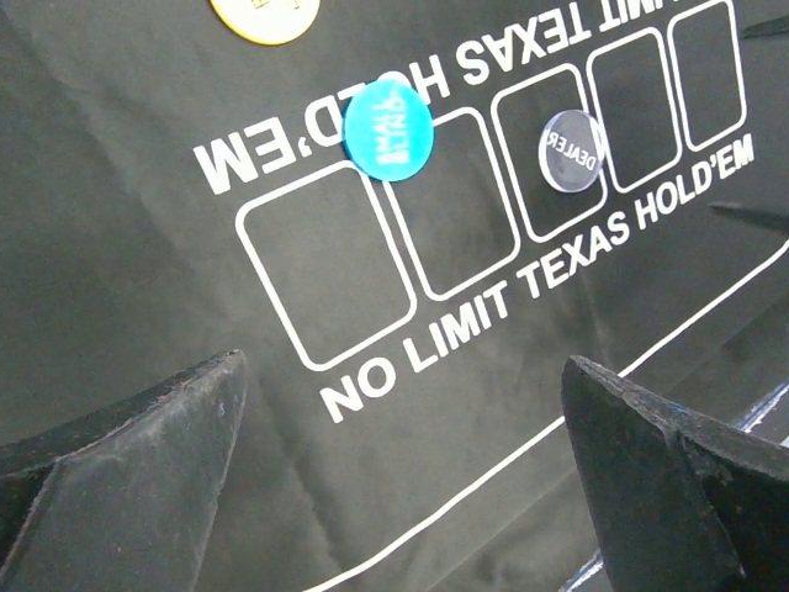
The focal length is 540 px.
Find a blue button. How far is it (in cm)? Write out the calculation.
Location: (387, 122)
Edges: (388, 80), (388, 180)
Apparent span = 180 - 80 = 100 px
True span: about 5.0 cm
Depth = focal length * true span / apparent span = 540 * 5.0 / 100 = 27.0 cm
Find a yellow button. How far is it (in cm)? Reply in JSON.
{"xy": [257, 25], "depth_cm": 23.6}
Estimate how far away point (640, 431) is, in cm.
10.0
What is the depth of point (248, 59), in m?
0.240
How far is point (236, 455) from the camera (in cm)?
26.9
